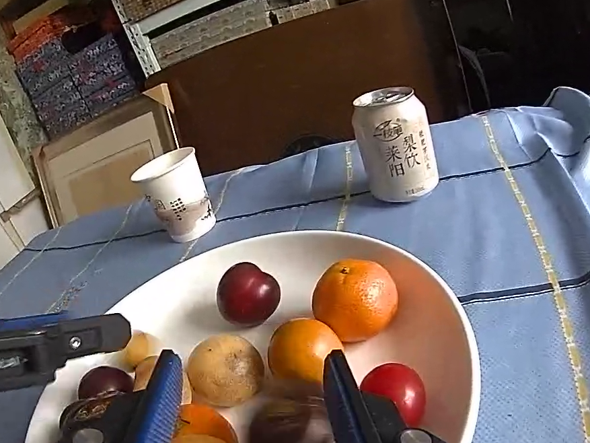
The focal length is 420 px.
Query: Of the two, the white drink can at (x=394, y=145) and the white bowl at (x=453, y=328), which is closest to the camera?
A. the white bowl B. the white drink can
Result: A
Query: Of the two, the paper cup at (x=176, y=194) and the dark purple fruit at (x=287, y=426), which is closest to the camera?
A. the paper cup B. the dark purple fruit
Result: B
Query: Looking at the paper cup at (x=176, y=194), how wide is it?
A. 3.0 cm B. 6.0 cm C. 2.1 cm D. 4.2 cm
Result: B
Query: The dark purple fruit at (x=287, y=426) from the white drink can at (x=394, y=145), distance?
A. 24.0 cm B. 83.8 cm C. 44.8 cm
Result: A
